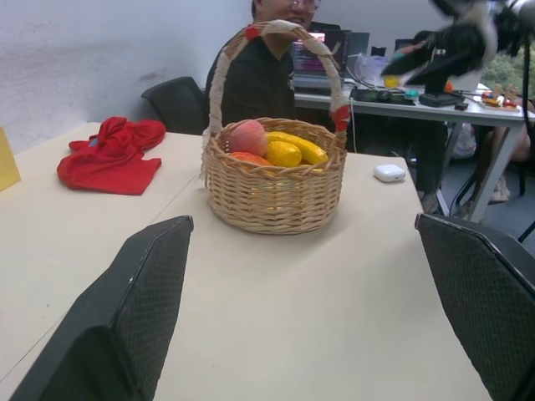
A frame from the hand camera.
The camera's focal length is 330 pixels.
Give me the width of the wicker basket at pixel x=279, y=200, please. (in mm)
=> To fit around the wicker basket at pixel x=279, y=200, the fingers should spread 189 mm.
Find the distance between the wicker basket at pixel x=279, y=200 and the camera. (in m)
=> Measured from the camera, the wicker basket at pixel x=279, y=200 is 0.413 m away.
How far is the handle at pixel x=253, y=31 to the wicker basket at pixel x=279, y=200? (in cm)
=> Straight-line distance, the handle at pixel x=253, y=31 to the wicker basket at pixel x=279, y=200: 20.5 cm.
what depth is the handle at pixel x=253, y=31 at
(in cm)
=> The handle at pixel x=253, y=31 is at a depth of 38.7 cm.
